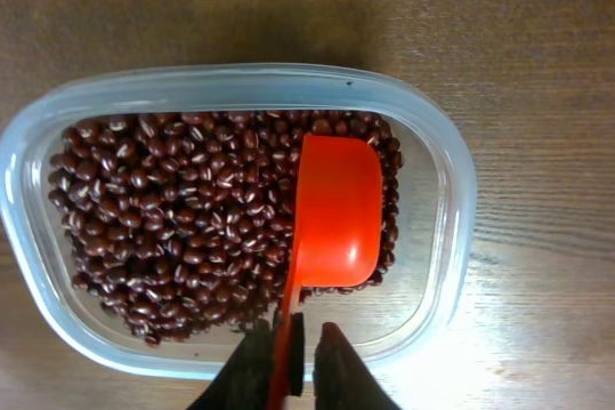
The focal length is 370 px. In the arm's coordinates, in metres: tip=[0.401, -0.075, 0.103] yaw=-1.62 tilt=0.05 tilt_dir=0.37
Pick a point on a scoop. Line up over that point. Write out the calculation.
Scoop: pixel (336, 210)
Going straight down, the gripper lands at: (301, 267)
Gap right in the image: about 0.011 m
Gap up in the image: about 0.020 m
Image right, in the arm's axes = (cos(yaw), sin(yaw)) = (cos(-1.62), sin(-1.62)) = (-0.049, -0.999)
Image up, in the arm's axes = (-sin(yaw), cos(yaw)) = (0.999, -0.049)
Move = gap right * image right + gap up * image up = 0.011 * (-0.049, -0.999) + 0.020 * (0.999, -0.049) = (0.019, -0.012) m
New position = tip + move = (0.401, -0.075) + (0.019, -0.012) = (0.420, -0.087) m
Distance to move = sqrt(0.019^2 + (-0.012)^2) = 0.022 m
Lined up to begin with (within 0.02 m)? 0.022 >= 0.02, so no
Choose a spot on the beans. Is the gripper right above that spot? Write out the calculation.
Beans: pixel (176, 227)
Going straight down, the gripper lands at: (301, 267)
Gap right in the image: about -0.048 m
Gap up in the image: about 0.006 m
Image right, in the arm's axes = (cos(yaw), sin(yaw)) = (cos(-1.62), sin(-1.62)) = (-0.049, -0.999)
Image up, in the arm's axes = (-sin(yaw), cos(yaw)) = (0.999, -0.049)
Move = gap right * image right + gap up * image up = -0.048 * (-0.049, -0.999) + 0.006 * (0.999, -0.049) = (0.008, 0.048) m
New position = tip + move = (0.401, -0.075) + (0.008, 0.048) = (0.409, -0.027) m
Distance to move = sqrt(0.008^2 + 0.048^2) = 0.049 m
Lined up (within 0.02 m)? 0.049 >= 0.02, so no
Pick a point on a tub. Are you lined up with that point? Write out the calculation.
Tub: pixel (438, 135)
Going straight down, the gripper lands at: (301, 267)
Gap right in the image: about 0.041 m
Gap up in the image: about 0.046 m
Image right, in the arm's axes = (cos(yaw), sin(yaw)) = (cos(-1.62), sin(-1.62)) = (-0.049, -0.999)
Image up, in the arm's axes = (-sin(yaw), cos(yaw)) = (0.999, -0.049)
Move = gap right * image right + gap up * image up = 0.041 * (-0.049, -0.999) + 0.046 * (0.999, -0.049) = (0.044, -0.043) m
New position = tip + move = (0.401, -0.075) + (0.044, -0.043) = (0.445, -0.118) m
Distance to move = sqrt(0.044^2 + (-0.043)^2) = 0.062 m
Lined up (within 0.02 m)? 0.062 >= 0.02, so no
